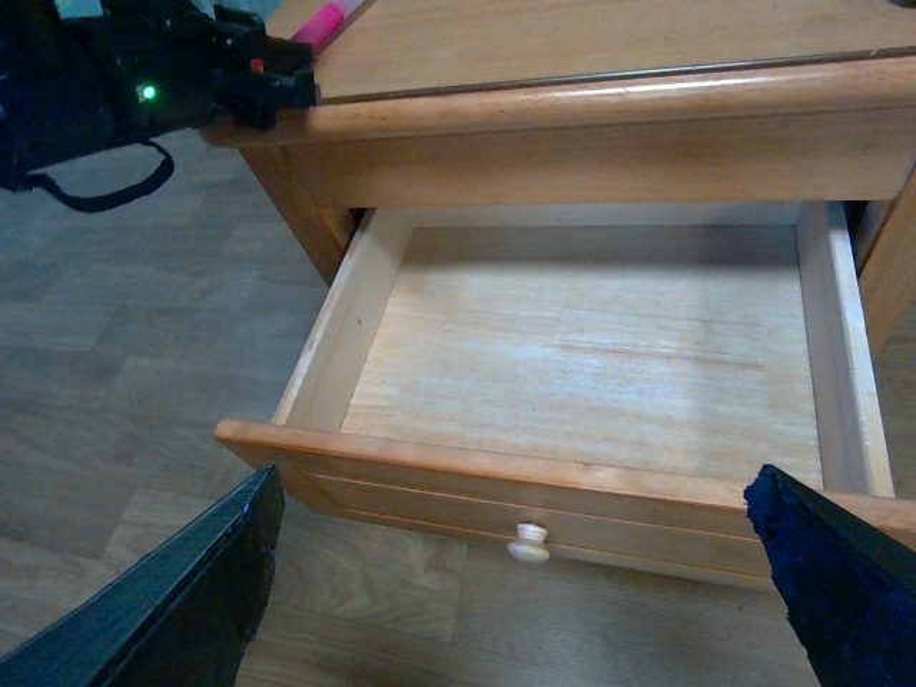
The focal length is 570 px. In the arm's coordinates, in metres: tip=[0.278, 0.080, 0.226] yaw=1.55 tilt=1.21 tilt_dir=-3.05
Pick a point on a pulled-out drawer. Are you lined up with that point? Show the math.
Pulled-out drawer: pixel (428, 465)
Going straight down, the gripper lands: below the picture
Error right in the picture ≈ -0.068 m
Error up in the picture ≈ 0.093 m
Picture right, in the arm's axes = (cos(yaw), sin(yaw)) = (cos(1.55), sin(1.55)) = (0.021, 1.000)
Picture up, in the arm's axes = (-sin(yaw), cos(yaw)) = (-1.000, 0.021)
Move = error right × picture right + error up × picture up = -0.068 × (0.021, 1.000) + 0.093 × (-1.000, 0.021) = (-0.094, -0.066) m
New position = tip + move = (0.278, 0.080) + (-0.094, -0.066) = (0.184, 0.014) m
Length of the move = √((-0.094)² + (-0.066)²) = 0.115 m
Lined up (within 0.02 m)? 0.115 ≥ 0.02, so no
